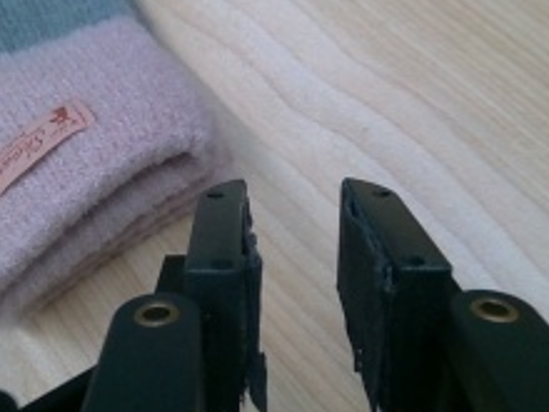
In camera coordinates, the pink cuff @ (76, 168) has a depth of 5.2 inches.
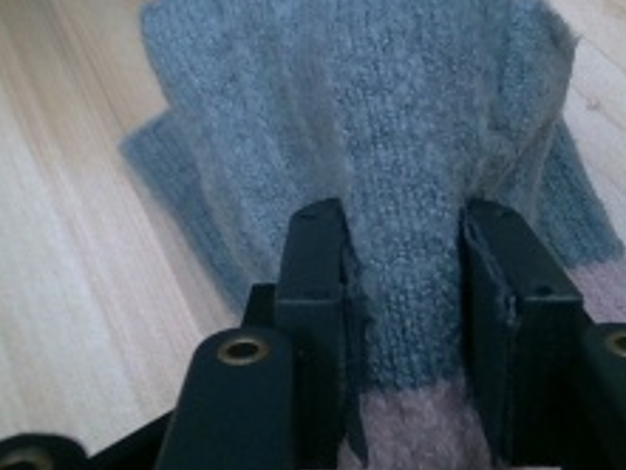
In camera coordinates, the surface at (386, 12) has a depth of 3.5 inches.
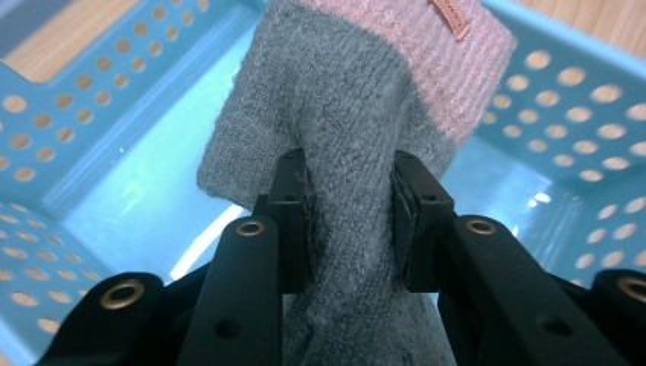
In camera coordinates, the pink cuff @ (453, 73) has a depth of 4.2 inches.
